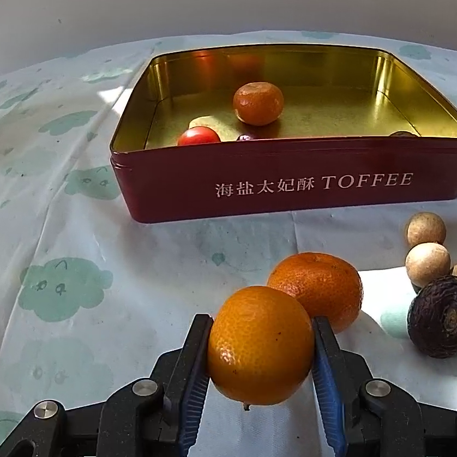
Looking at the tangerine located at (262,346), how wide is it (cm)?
3.3 cm
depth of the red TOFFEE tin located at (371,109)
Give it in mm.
295 mm
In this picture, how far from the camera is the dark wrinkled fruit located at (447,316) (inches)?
5.2 in
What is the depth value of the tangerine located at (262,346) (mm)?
93 mm
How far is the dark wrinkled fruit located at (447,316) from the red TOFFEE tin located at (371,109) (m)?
0.228 m
